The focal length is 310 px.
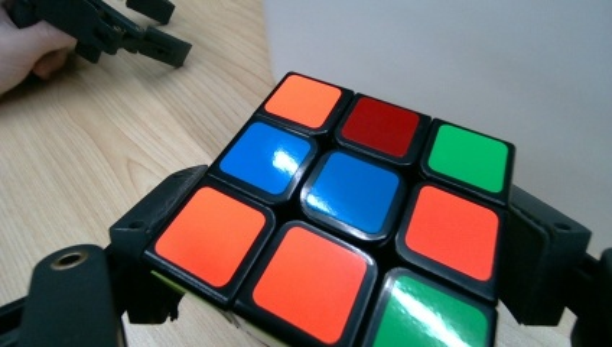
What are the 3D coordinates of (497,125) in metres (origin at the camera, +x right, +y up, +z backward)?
(0.080, 0.020, -0.130)

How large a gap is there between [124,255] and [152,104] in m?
0.23

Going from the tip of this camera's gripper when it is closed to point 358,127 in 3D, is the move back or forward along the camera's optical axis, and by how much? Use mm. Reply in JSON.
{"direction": "back", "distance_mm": 32}

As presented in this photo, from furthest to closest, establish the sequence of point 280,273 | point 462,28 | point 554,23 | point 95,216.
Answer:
1. point 95,216
2. point 462,28
3. point 554,23
4. point 280,273

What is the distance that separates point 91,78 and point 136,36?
7.6 cm

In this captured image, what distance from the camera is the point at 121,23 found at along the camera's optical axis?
0.23m

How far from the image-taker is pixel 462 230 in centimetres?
6.5

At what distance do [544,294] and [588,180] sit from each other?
7.7 centimetres

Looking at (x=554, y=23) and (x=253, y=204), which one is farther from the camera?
(x=554, y=23)

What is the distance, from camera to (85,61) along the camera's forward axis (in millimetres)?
294

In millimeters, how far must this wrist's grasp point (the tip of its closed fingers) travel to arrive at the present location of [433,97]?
74

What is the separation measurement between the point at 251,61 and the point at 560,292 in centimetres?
28.1

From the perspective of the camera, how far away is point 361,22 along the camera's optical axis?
14.7cm

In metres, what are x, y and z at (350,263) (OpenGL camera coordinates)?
(0.009, -0.018, -0.061)

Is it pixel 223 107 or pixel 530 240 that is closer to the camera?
pixel 530 240

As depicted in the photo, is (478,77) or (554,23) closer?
(554,23)

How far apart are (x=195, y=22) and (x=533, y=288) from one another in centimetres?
36.3

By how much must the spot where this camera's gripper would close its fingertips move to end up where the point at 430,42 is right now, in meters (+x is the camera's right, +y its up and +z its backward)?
(0.043, 0.060, -0.016)

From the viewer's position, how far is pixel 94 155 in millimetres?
231

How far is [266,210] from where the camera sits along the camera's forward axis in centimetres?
6.9

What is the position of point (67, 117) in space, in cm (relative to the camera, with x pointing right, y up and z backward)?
(-19.3, 4.5, -25.2)

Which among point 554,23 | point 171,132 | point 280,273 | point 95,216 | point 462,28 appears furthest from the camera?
point 171,132

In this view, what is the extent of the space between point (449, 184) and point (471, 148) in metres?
0.01

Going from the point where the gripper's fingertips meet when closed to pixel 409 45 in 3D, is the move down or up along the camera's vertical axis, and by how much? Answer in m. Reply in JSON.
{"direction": "up", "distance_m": 0.062}

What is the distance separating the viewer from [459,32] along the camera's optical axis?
0.12 m

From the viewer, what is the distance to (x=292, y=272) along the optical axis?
0.06 m

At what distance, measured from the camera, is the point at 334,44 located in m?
0.17
